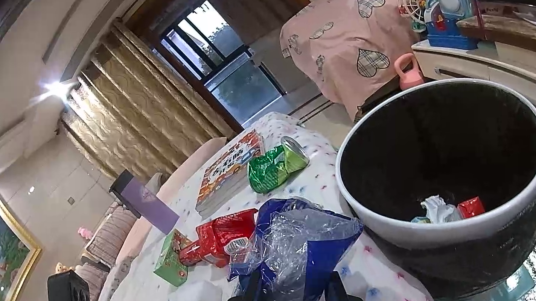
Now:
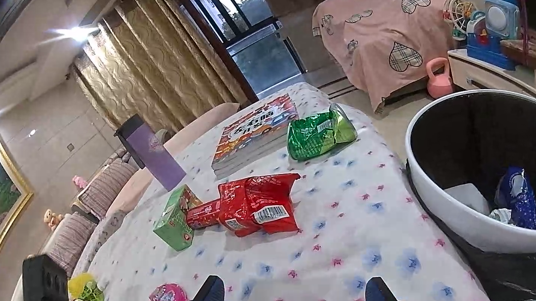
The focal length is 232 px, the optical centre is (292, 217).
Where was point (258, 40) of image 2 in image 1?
[235, 70]
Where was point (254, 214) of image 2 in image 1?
[224, 248]
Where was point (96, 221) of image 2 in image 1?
[107, 269]
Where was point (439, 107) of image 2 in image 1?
[376, 115]
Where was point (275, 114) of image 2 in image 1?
[244, 152]
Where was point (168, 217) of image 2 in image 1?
[164, 259]
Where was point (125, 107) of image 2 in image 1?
[117, 156]
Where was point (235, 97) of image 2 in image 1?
[221, 131]
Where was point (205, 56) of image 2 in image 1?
[185, 96]
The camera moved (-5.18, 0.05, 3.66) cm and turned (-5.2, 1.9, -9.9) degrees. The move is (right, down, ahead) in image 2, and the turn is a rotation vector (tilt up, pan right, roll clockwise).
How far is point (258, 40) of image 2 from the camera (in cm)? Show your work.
Same point in image 1: (235, 70)
Lens distortion: too large to triangulate
Estimated depth ≈ 279.8 cm
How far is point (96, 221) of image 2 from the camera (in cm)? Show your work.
Same point in image 1: (107, 269)
Lens distortion: too large to triangulate
Estimated depth ≈ 171.1 cm
